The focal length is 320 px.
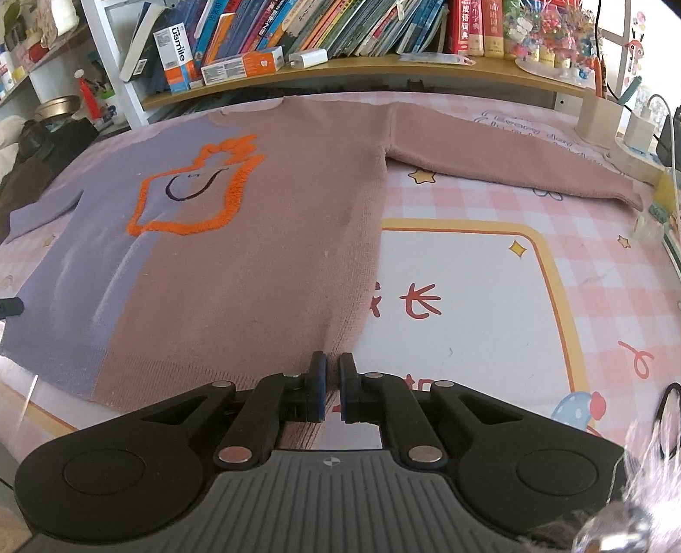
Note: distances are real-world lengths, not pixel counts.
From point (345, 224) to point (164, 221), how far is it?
17.1 centimetres

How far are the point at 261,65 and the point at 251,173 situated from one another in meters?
0.315

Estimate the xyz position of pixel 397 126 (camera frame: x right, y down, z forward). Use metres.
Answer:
(0.064, -0.167, 0.329)

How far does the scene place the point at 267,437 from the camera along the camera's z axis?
0.202ft

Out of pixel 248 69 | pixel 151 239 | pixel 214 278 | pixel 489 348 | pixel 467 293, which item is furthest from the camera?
pixel 248 69

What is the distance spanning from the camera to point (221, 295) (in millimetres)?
205

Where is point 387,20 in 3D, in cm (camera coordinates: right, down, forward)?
(8.3, -43.0, 41.2)

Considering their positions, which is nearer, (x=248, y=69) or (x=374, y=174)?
(x=374, y=174)

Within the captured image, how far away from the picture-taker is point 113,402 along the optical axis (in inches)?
6.28

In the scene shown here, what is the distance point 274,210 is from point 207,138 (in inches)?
8.80

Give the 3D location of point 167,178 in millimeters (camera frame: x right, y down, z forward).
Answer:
(-190, -110, 310)

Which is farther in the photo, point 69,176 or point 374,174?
point 69,176

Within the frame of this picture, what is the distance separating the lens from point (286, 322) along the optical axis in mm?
187

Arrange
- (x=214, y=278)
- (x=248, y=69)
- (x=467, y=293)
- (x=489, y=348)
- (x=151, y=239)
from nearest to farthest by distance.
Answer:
(x=489, y=348) < (x=467, y=293) < (x=214, y=278) < (x=151, y=239) < (x=248, y=69)

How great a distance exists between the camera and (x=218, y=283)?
0.212m

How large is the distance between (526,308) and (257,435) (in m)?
0.182

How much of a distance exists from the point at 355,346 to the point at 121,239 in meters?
0.250

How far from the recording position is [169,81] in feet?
1.569

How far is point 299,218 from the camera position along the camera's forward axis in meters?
0.244

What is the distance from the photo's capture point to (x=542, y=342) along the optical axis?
165 millimetres

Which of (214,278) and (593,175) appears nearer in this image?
(214,278)

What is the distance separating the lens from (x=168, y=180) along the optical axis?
11.99 inches

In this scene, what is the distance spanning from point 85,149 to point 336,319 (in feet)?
2.600
